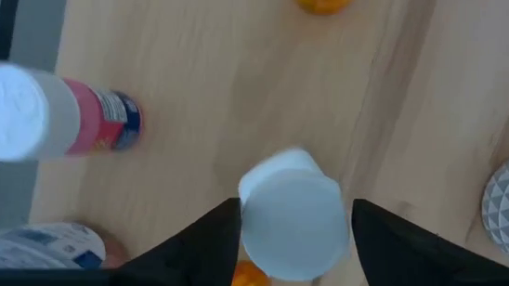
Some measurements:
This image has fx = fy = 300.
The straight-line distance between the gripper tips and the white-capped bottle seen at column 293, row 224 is 0.007 metres.
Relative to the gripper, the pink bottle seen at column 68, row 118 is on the left.
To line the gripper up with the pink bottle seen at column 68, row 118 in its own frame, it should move 0.096 metres left and 0.030 metres up.
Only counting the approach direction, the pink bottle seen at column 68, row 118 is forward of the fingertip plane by 0.027 metres.
